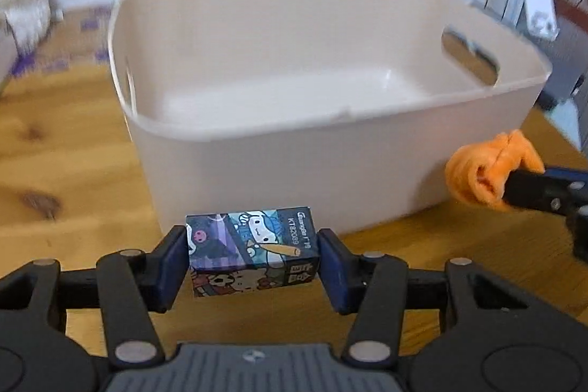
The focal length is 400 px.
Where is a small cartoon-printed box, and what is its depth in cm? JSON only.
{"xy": [250, 253], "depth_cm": 13.6}
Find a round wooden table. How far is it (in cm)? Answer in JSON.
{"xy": [2, 197], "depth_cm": 27.3}
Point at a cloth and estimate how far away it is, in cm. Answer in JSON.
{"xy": [488, 174], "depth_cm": 16.5}
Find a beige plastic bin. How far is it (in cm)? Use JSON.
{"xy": [296, 159], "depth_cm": 17.5}
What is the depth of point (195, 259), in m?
0.133
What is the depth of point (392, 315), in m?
0.071
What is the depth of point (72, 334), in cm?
19.9
